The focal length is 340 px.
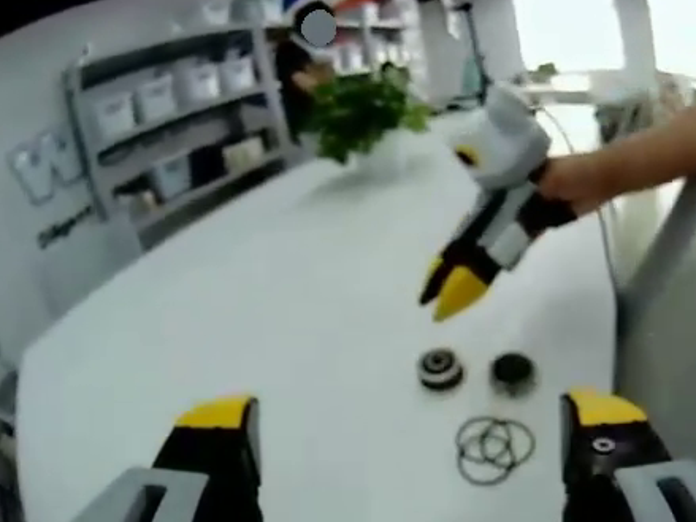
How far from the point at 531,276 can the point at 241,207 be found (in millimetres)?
955

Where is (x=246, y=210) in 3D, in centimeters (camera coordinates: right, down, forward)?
(-32.8, -15.7, 104.1)

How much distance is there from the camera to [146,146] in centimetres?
211.9

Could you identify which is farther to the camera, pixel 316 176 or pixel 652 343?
pixel 316 176

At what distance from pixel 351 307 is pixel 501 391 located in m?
0.231

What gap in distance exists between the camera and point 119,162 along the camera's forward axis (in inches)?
78.42

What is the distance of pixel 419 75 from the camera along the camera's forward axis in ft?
13.358

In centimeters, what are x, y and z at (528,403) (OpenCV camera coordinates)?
(15.0, 12.6, 24.2)

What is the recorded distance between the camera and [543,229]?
0.837 ft

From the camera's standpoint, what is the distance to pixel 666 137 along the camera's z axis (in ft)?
0.620

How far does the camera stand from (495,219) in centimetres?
25.4

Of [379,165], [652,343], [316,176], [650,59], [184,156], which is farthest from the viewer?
[650,59]

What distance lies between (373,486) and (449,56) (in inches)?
208.75

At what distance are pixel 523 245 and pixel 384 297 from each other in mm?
230

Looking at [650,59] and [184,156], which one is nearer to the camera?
[184,156]

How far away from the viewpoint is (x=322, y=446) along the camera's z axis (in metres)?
0.274

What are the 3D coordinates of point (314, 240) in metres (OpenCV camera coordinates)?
(-0.067, -0.041, 0.674)

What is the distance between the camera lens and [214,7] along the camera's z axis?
70.51 inches

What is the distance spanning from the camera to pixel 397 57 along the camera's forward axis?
3686 millimetres

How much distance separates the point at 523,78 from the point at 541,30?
122.3 centimetres

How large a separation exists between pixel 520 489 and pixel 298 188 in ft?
3.408

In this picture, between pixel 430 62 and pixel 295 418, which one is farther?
pixel 430 62

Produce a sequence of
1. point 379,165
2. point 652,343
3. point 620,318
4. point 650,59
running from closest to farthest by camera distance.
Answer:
1. point 652,343
2. point 620,318
3. point 379,165
4. point 650,59
